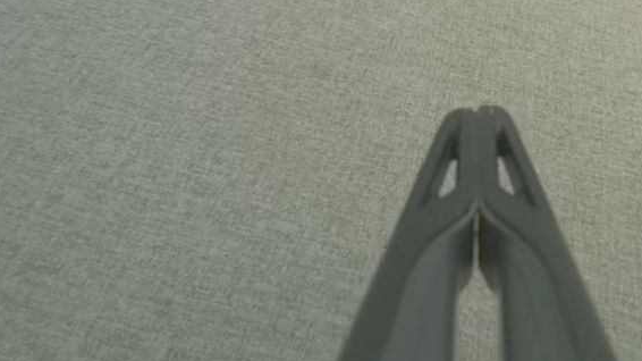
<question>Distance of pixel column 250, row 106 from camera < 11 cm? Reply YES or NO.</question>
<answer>NO</answer>
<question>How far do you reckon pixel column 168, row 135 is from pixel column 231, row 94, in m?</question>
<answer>Somewhere around 0.026 m.</answer>
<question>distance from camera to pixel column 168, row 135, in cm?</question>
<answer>Depth: 20.8 cm.</answer>
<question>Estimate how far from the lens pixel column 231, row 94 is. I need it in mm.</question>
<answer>I'd say 217 mm.</answer>
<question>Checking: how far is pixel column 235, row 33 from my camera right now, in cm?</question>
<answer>Depth: 23.3 cm.</answer>
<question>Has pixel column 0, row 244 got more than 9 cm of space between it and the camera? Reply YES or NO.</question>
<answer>YES</answer>
